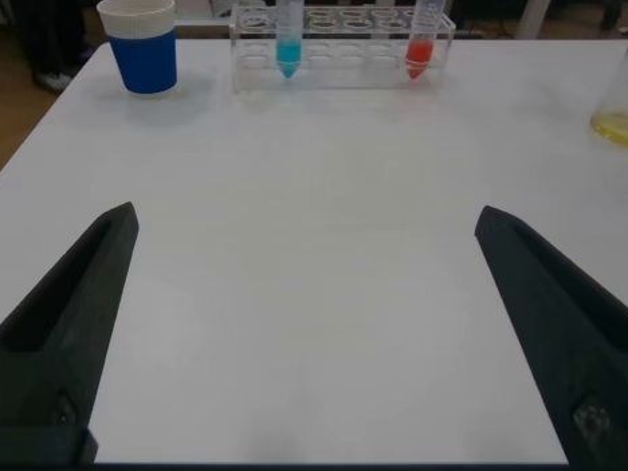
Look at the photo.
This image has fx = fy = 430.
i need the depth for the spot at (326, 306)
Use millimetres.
279 millimetres
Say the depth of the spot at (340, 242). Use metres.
0.322 metres
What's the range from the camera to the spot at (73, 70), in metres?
2.162 metres
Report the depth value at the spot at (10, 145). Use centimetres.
165.0 centimetres
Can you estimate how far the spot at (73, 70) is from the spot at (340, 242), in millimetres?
2410 millimetres
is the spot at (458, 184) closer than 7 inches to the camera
No
